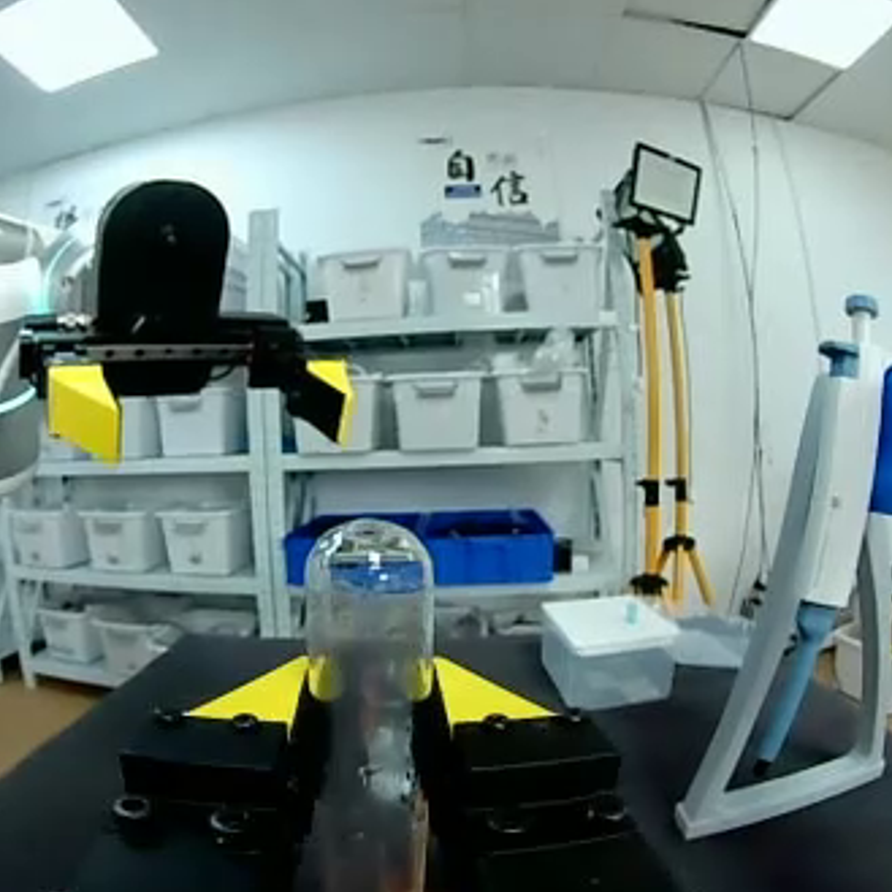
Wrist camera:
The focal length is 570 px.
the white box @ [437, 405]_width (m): 0.24
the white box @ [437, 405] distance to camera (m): 1.69
